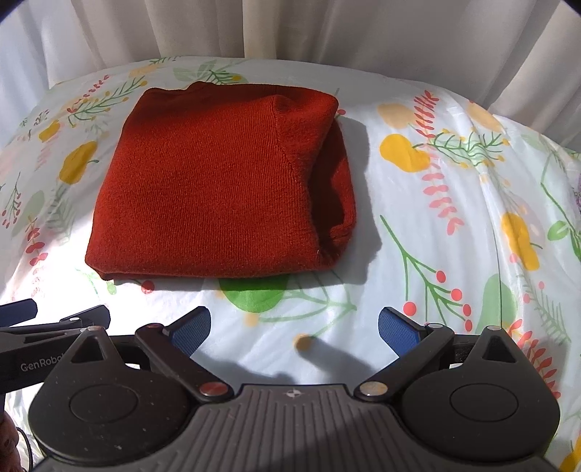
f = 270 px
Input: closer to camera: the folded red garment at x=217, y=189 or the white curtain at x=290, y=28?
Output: The folded red garment.
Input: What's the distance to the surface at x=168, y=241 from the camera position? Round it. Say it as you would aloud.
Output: Nineteen centimetres.
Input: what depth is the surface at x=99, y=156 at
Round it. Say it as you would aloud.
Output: Twenty-eight centimetres.
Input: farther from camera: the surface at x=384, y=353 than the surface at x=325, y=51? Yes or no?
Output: No.
